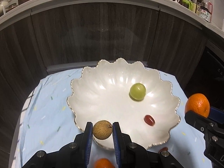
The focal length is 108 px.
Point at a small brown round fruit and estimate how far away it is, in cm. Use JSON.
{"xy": [102, 132], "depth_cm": 10.7}
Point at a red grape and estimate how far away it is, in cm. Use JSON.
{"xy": [149, 120], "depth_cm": 25.1}
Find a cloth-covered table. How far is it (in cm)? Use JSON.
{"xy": [42, 115], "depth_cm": 27.1}
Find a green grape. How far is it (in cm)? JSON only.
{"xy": [137, 91], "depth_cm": 28.4}
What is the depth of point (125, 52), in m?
0.513
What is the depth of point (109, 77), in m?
0.338
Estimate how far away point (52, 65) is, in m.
0.535
